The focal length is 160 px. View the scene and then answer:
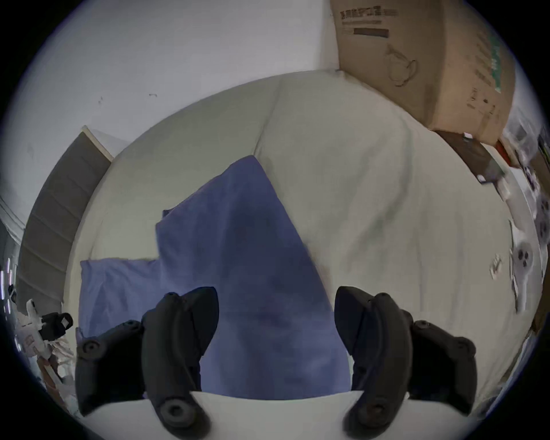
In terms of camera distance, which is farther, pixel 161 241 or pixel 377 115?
pixel 377 115

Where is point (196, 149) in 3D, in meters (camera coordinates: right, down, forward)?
(-0.157, -0.140, 0.279)

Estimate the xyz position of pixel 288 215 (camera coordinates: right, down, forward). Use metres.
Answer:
(0.014, -0.005, 0.169)

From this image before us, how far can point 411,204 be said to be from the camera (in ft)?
0.478

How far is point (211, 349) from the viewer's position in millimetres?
115

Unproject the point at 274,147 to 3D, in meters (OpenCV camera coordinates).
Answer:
(-0.001, -0.110, 0.229)

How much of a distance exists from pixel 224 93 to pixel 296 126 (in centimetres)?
44.7

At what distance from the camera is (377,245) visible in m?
0.136

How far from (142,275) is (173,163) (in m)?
0.225

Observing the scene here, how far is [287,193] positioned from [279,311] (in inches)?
4.88

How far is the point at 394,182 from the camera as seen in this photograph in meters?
0.164

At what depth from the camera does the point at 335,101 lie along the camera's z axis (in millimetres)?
285

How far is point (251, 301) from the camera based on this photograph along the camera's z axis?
0.439 ft

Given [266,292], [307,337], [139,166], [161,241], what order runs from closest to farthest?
1. [307,337]
2. [266,292]
3. [161,241]
4. [139,166]

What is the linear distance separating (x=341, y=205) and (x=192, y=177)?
22.4 cm

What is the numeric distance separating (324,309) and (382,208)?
0.392 feet

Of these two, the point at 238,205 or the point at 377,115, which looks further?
the point at 377,115

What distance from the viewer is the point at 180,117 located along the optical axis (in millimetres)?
444

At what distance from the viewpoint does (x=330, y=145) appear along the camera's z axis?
21.1 cm

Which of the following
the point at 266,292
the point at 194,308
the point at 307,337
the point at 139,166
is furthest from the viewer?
the point at 139,166

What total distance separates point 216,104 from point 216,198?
1.399 ft

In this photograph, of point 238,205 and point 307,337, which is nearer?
point 307,337

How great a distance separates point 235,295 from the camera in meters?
0.139
